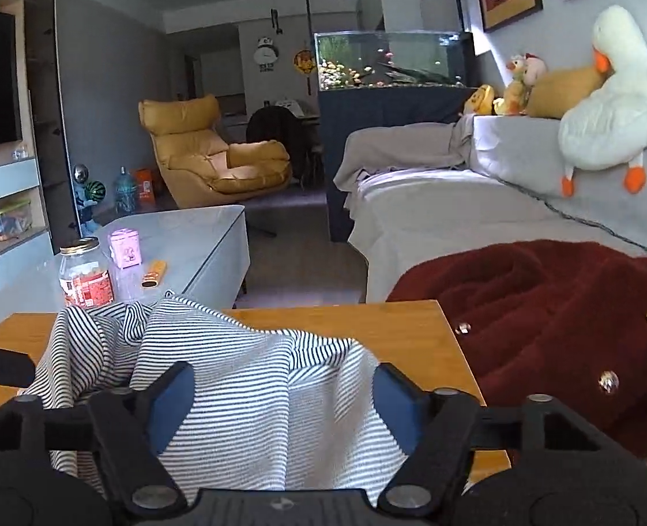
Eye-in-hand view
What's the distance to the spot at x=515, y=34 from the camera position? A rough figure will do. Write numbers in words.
One hundred seventy-six centimetres.
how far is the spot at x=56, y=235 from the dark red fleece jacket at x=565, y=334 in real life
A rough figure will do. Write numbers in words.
Three hundred twenty-three centimetres.
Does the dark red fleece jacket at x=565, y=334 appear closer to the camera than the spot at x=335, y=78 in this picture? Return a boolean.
True
